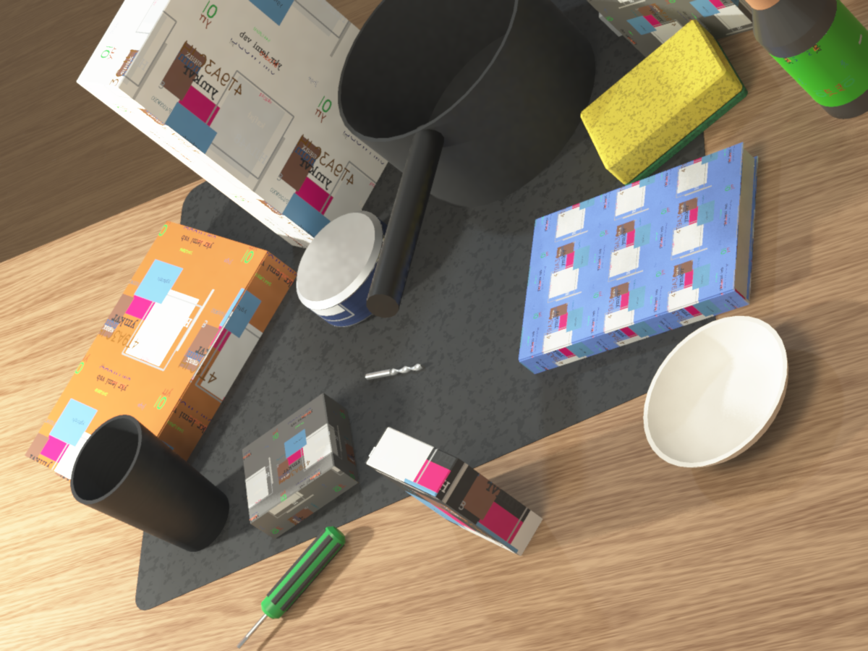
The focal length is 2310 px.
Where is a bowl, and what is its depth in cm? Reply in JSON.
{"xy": [716, 393], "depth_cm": 143.3}
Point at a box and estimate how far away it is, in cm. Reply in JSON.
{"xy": [453, 490], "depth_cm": 143.4}
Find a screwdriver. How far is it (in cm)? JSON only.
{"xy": [299, 576], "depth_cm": 159.2}
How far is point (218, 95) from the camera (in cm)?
169.0
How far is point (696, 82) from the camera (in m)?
1.554
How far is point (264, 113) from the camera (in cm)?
171.7
